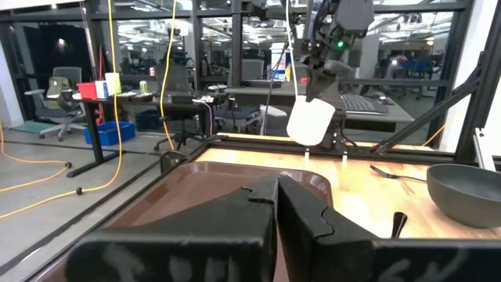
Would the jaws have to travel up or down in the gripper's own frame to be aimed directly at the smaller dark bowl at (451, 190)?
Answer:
down
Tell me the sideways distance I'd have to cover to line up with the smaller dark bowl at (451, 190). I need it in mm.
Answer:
right 317 millimeters
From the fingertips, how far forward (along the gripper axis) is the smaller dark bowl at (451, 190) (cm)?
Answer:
26.7 centimeters
